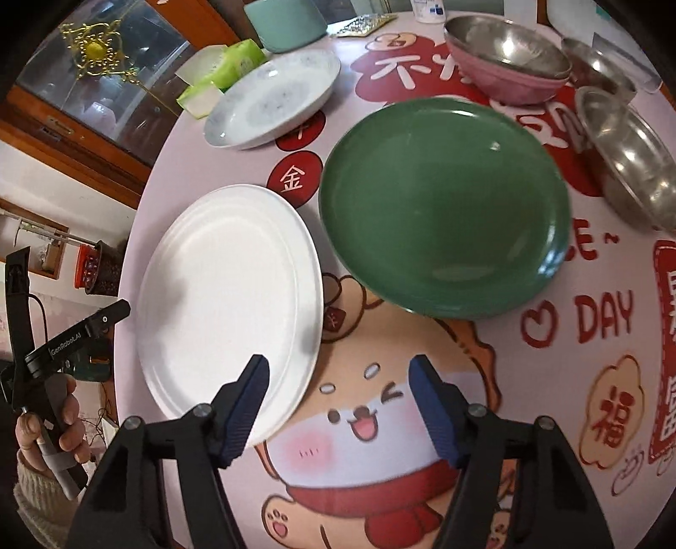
Where along the depth axis is the surface at (x=511, y=233), counting from the camera, in cm? Reply in plain English.
Answer: The depth is 13.8 cm.
Is the surface at (x=344, y=465) nearer the camera than the surface at (x=249, y=245), or is it the reverse? Reply in plain English.
Answer: Looks like the surface at (x=344, y=465).
From where this photo was taken, how far away is the surface at (x=546, y=258), in cm? Reply in plain English.
Answer: Somewhere near 12.0 cm.
is the surface at (x=251, y=270) nearer to camera compared to the surface at (x=146, y=129)
Write 1 for yes and 0 for no.
Answer: 1
How far off is the surface at (x=461, y=117) from whoever took this picture, in cm? Reply in plain English.
Answer: Somewhere near 15.1 cm.
